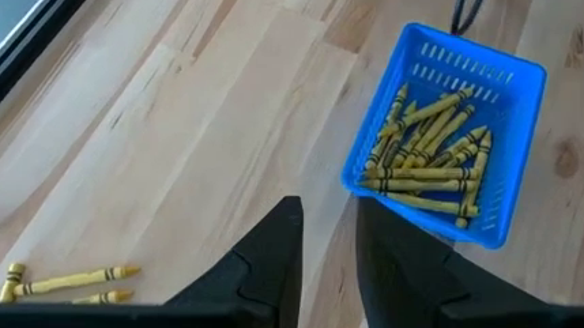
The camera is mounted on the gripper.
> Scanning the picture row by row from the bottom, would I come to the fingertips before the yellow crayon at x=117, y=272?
no
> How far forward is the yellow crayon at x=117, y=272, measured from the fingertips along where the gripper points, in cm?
about 17.9 centimeters
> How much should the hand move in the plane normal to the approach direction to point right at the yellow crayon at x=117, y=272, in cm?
left 14.1 centimeters and down 14.9 centimeters
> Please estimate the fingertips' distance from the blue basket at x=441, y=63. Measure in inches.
about 11.6 inches
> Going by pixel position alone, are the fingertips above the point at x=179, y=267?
yes
